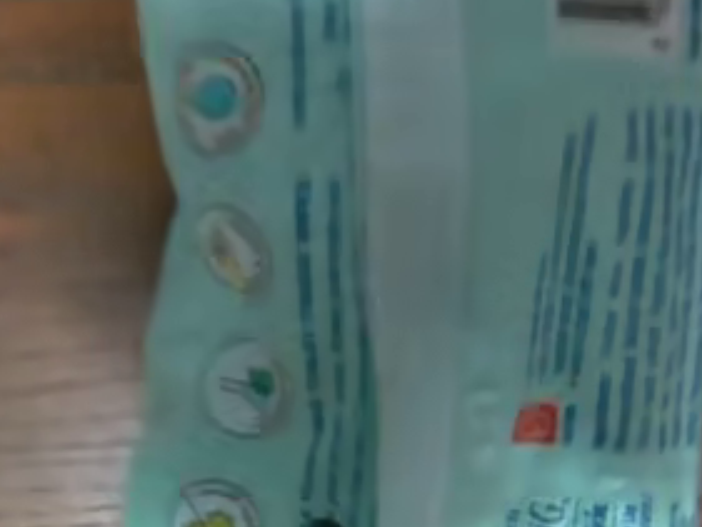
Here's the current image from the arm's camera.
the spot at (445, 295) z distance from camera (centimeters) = 10
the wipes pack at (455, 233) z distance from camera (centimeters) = 10
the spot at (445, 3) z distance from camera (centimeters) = 10
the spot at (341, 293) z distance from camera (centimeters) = 10
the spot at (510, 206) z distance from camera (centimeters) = 10
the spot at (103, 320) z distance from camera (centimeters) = 13
